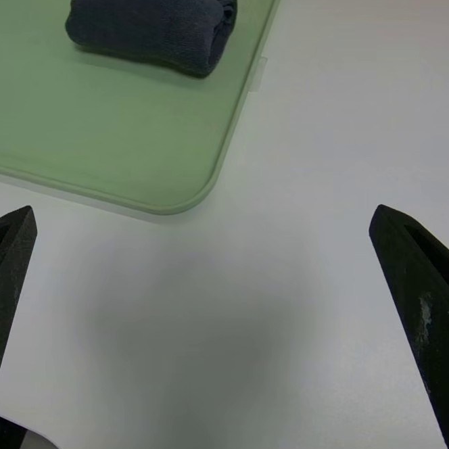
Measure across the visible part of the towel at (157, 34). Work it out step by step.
Physical span: about 11.8 cm
Opposite edges: (68, 34), (230, 34)
Apparent span = 230 - 68 = 162 px
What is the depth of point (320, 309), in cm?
24.4
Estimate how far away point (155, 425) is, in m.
0.237
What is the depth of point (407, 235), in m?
0.101
